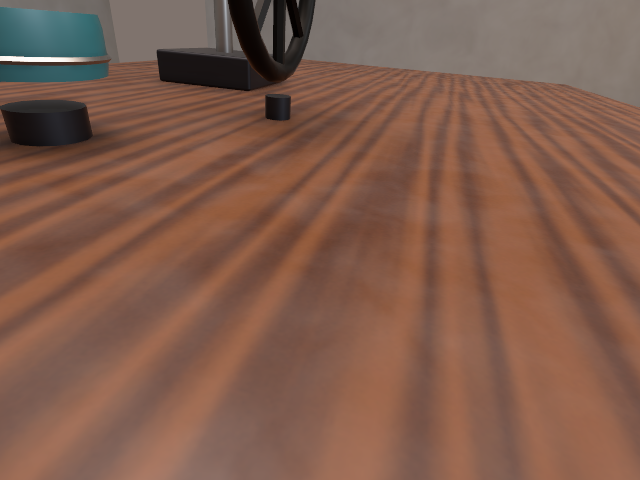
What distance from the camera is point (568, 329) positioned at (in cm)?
17.3

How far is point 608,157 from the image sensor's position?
0.473 metres

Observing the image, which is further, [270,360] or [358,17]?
[358,17]

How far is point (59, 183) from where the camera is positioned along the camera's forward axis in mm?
278

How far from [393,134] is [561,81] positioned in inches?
156.89

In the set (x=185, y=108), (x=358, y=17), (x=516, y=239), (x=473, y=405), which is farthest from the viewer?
(x=358, y=17)

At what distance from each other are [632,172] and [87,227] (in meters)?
0.529

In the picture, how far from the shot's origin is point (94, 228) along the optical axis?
22.3cm

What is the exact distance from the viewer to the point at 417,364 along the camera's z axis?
0.148 m

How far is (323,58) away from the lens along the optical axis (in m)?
3.965

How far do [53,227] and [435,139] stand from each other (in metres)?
0.428

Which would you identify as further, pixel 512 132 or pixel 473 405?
pixel 512 132

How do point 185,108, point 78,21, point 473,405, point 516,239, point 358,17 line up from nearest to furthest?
point 473,405 < point 516,239 < point 78,21 < point 185,108 < point 358,17

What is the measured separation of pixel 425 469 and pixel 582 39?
441.1 cm

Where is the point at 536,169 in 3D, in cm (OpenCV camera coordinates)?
(23.2, -7.5, 40.2)

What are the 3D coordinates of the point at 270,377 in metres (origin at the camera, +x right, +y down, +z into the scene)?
(-0.018, 0.050, 0.137)

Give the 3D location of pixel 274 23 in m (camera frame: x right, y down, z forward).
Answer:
(-0.058, -0.276, 0.478)

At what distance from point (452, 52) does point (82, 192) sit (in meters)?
4.101

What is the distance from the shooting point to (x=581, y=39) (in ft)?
11.045

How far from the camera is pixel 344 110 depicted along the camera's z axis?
63.0 cm

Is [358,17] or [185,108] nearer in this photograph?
[185,108]

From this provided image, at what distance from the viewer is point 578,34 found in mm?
3356
